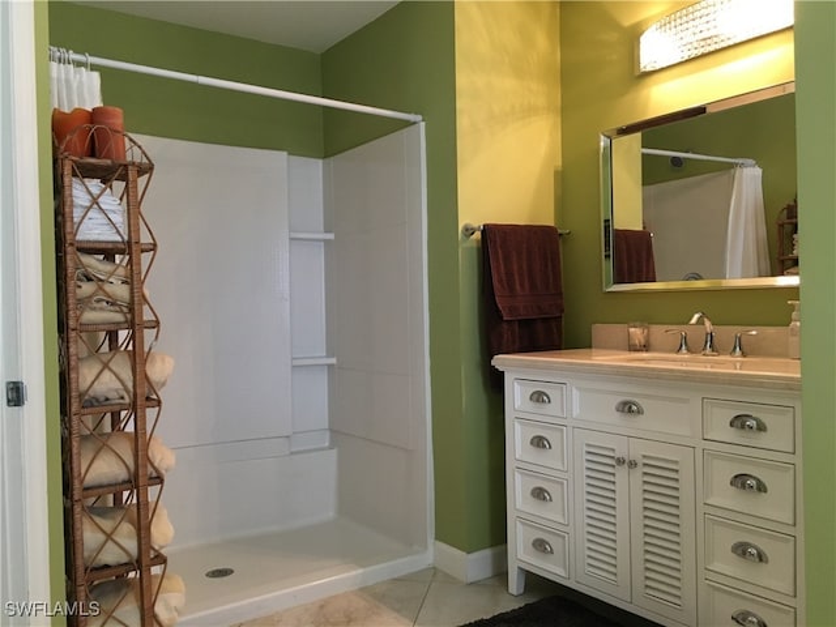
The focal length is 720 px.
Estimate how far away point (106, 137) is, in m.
1.900
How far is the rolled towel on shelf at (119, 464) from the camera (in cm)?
187.0
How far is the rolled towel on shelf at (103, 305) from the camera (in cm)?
186.1
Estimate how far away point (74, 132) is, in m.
1.886
